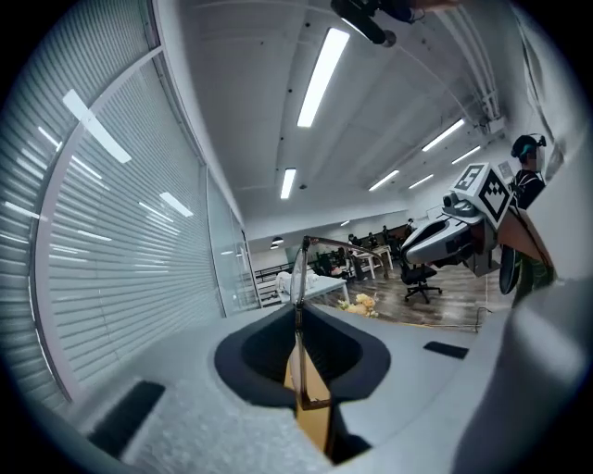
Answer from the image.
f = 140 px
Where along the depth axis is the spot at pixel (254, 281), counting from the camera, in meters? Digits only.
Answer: 4.032
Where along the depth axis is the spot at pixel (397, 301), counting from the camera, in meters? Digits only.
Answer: 2.141
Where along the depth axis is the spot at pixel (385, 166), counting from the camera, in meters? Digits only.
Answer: 4.295
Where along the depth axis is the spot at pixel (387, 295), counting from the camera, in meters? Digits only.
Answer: 2.531
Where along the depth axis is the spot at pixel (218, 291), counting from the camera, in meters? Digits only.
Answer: 1.004
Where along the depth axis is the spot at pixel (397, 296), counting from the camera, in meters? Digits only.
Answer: 2.312
